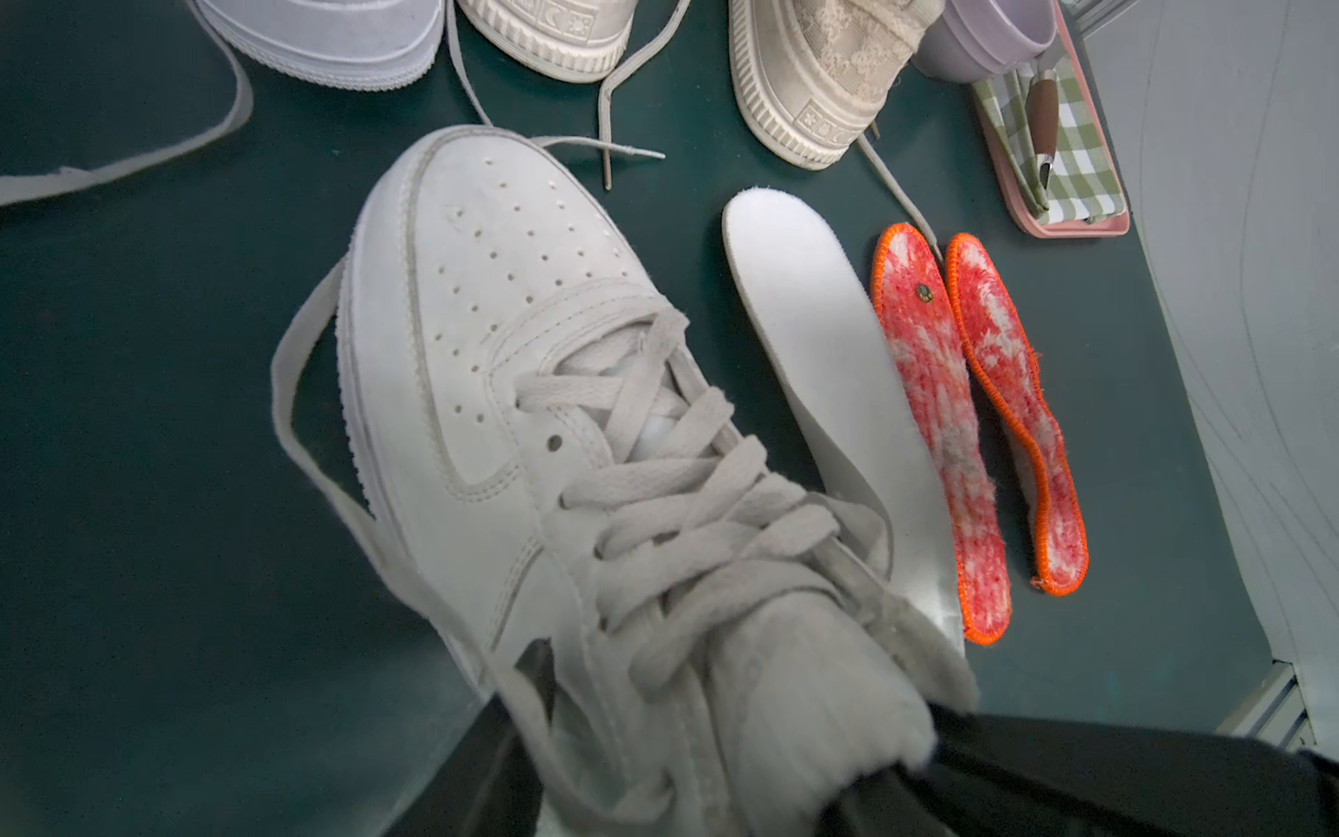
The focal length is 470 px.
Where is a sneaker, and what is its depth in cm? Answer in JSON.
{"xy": [546, 373], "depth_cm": 11.4}
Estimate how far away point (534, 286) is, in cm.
12.7
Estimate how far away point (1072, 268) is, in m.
0.408
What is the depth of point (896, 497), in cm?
22.1
